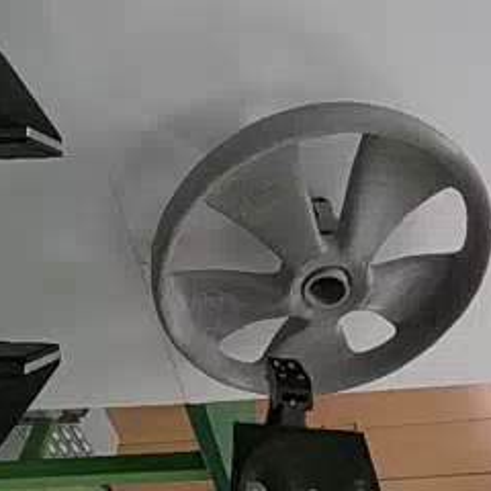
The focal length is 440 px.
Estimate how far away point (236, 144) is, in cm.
29.5
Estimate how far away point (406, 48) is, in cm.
36.6
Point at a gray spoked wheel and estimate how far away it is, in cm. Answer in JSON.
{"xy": [418, 289], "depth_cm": 41.1}
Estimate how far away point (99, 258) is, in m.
0.50
